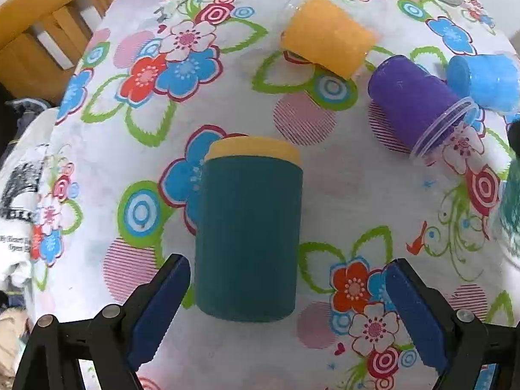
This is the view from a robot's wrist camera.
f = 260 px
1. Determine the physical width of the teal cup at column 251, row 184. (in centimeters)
6.1 centimetres
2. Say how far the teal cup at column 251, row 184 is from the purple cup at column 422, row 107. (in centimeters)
13.2 centimetres
